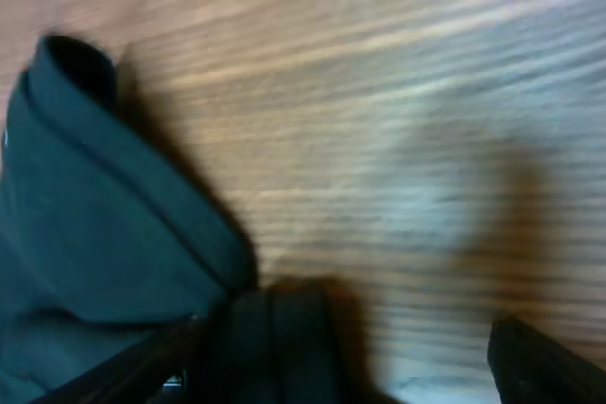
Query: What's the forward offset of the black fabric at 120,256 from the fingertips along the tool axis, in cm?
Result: 3.1 cm.
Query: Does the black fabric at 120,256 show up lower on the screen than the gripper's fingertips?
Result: No.
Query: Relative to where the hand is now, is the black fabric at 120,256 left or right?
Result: Left.
